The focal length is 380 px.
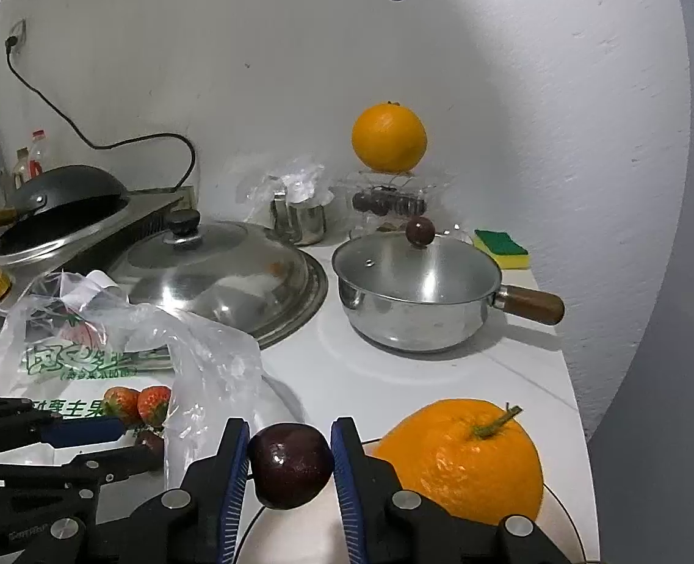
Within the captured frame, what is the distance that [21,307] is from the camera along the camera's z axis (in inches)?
9.98

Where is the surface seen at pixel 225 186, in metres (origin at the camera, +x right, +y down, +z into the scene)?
(-0.227, -0.189, 0.682)

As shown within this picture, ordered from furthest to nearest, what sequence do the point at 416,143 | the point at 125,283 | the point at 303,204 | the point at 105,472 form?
the point at 303,204 > the point at 416,143 > the point at 125,283 > the point at 105,472

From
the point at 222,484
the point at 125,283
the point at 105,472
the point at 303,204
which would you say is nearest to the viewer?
the point at 222,484

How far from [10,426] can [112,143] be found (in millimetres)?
760

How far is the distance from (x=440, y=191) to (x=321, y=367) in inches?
11.40

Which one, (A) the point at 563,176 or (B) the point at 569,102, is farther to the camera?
(A) the point at 563,176

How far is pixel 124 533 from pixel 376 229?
1.532 ft

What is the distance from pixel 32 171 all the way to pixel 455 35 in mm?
924

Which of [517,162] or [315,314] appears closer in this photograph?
[315,314]

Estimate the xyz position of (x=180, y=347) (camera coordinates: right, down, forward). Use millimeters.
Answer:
(-108, 42, 227)

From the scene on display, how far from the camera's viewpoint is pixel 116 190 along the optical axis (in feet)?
1.976

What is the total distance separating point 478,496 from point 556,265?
0.575 m

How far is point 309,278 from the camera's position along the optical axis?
451 millimetres

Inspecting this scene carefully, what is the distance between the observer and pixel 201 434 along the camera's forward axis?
0.179m

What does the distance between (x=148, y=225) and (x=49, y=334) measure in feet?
0.915

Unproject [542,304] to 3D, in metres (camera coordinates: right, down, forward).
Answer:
(0.185, 0.015, 0.320)

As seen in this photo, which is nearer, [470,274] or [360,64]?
[470,274]

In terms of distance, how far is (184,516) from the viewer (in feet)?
0.206

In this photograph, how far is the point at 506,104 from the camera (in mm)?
505

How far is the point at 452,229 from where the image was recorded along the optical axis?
0.533 meters

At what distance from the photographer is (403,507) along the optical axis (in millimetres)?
72

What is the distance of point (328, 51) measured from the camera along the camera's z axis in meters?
0.533
